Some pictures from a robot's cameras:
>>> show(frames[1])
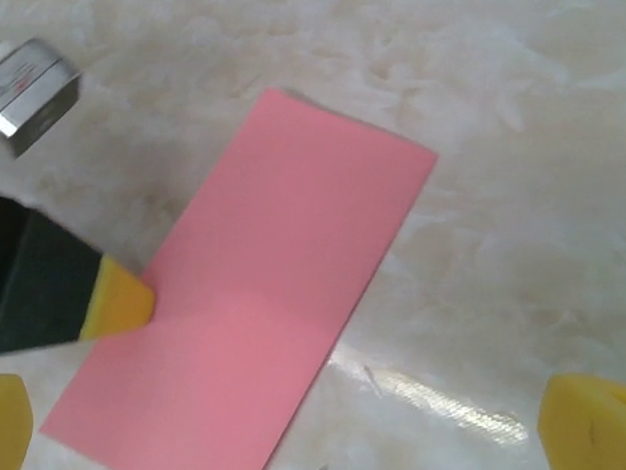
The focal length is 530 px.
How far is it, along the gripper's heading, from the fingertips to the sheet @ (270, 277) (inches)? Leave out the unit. 5.4
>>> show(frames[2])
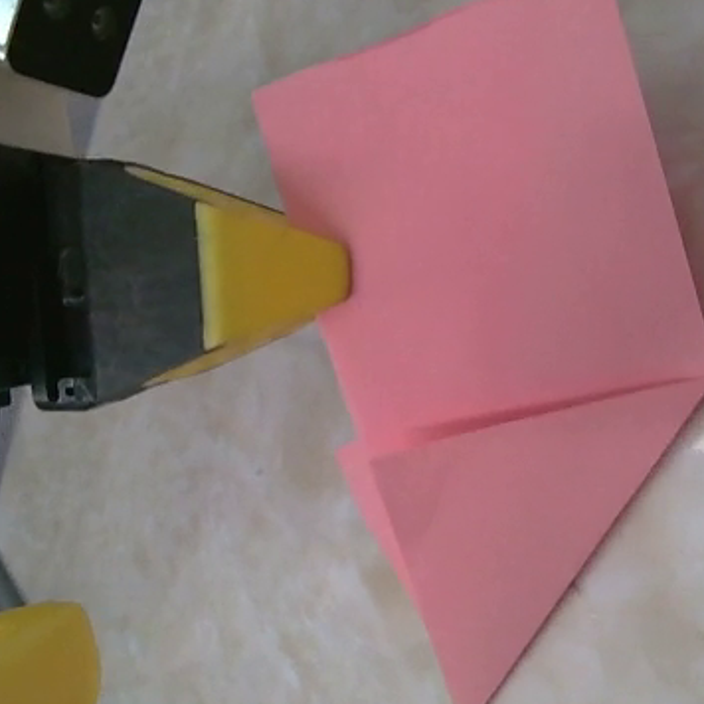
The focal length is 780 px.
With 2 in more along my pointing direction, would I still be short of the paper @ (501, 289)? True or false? true
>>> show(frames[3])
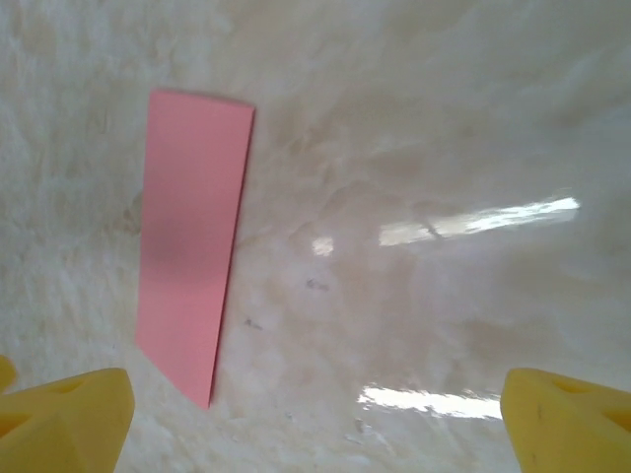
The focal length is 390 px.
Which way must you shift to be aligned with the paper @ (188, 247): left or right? left
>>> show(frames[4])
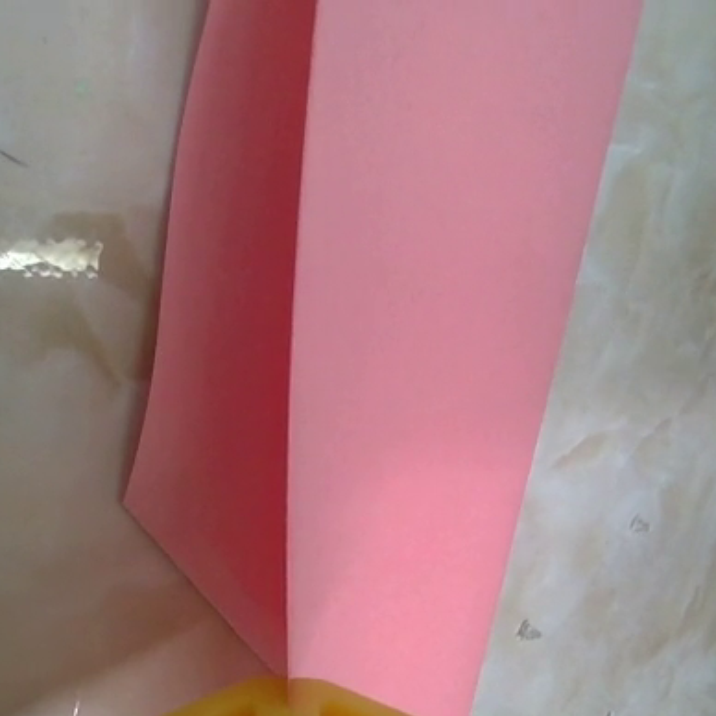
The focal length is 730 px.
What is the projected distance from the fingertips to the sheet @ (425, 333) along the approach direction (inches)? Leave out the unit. 2.0
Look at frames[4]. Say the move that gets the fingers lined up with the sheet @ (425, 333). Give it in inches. right: 0.9 and up: 1.4
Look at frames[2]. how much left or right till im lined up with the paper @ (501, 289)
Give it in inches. right: 0.4
